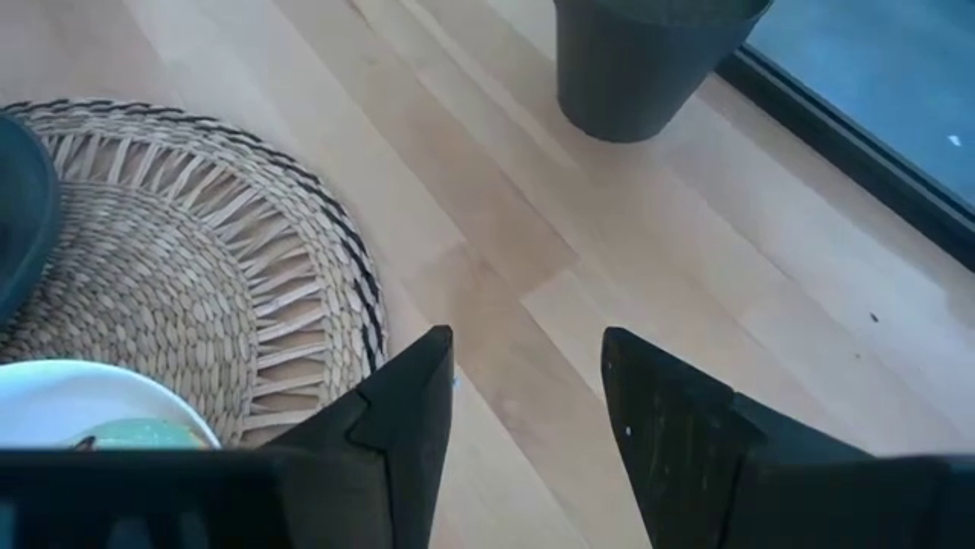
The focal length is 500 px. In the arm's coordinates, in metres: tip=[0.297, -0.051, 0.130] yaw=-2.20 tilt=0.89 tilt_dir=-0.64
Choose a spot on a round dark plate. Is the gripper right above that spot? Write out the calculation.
Round dark plate: pixel (28, 182)
Going straight down, the gripper lands at: (502, 465)
Gap right in the image ≈ -0.259 m
Gap up in the image ≈ 0.137 m
Image right, in the arm's axes = (cos(yaw), sin(yaw)) = (cos(-2.20), sin(-2.20)) = (-0.589, -0.808)
Image up, in the arm's axes = (-sin(yaw), cos(yaw)) = (0.808, -0.589)
Move = gap right × image right + gap up × image up = -0.259 × (-0.589, -0.808) + 0.137 × (0.808, -0.589) = (0.263, 0.129) m
Goal = tip + move = (0.297, -0.051) + (0.263, 0.129) = (0.560, 0.078) m
Distance to move = √(0.263² + 0.129²) = 0.293 m
Lined up (within 0.02 m)? 0.293 ≥ 0.02, so no
